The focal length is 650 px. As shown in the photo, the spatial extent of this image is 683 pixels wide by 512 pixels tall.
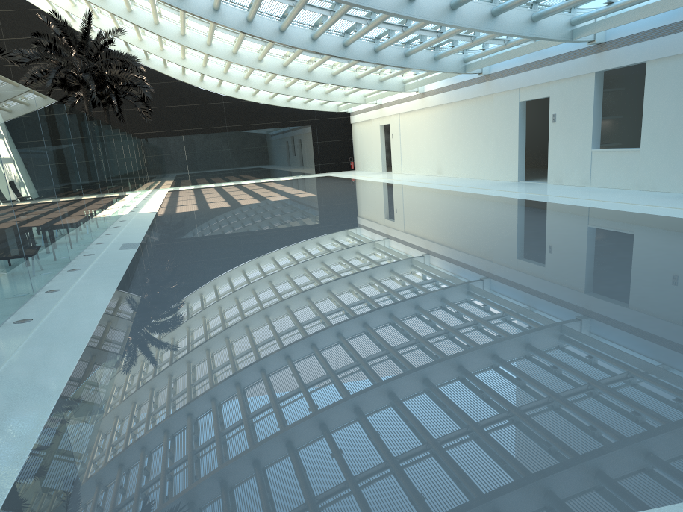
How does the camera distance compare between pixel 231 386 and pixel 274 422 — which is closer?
pixel 274 422

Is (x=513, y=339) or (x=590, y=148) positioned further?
(x=590, y=148)

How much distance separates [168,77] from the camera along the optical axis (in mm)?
37653

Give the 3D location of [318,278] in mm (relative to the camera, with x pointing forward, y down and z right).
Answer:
(8099, 285, -286)

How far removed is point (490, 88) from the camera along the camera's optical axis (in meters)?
22.0

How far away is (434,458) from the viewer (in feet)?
10.3

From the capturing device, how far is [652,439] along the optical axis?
125 inches

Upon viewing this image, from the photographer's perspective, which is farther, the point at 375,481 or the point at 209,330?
the point at 209,330

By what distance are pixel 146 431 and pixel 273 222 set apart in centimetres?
1146

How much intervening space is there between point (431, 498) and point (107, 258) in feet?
31.7

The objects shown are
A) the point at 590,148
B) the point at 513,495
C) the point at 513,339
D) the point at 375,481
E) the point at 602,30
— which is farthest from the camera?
the point at 590,148

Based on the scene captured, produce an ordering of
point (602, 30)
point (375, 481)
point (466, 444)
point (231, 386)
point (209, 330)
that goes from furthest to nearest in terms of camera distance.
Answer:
point (602, 30)
point (209, 330)
point (231, 386)
point (466, 444)
point (375, 481)

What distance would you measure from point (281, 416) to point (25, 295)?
5295 mm

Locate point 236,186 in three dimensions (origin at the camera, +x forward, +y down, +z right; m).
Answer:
(34.14, -3.42, -5.29)

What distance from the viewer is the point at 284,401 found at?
13.4ft

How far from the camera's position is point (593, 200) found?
13972 mm

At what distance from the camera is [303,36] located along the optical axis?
809 inches

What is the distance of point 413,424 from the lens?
3.58 meters

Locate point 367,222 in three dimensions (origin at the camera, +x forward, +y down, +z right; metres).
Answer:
(13.58, -0.65, 0.53)

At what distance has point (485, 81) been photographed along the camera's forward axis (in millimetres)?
22334

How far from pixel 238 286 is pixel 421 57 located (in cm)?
1525

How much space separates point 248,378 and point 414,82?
2327 cm

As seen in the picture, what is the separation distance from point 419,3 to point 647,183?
20.5 ft
